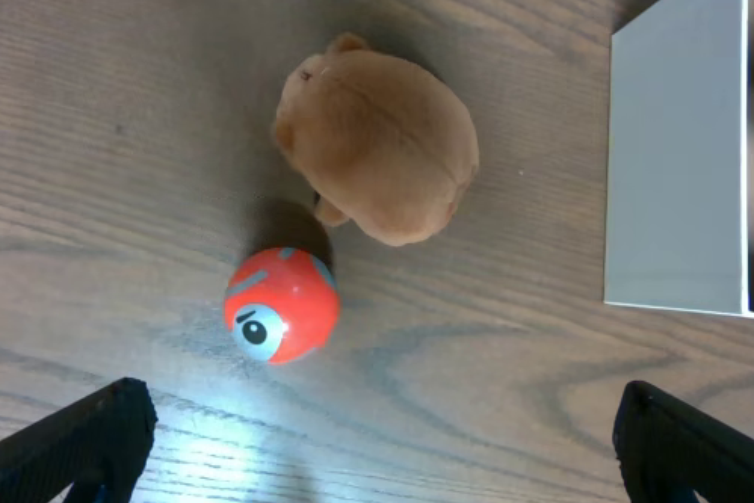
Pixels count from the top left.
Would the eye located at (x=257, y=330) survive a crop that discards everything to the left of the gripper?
no

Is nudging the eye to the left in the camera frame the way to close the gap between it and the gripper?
no

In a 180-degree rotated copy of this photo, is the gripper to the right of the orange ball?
no

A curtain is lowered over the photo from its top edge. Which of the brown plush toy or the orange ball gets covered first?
the brown plush toy

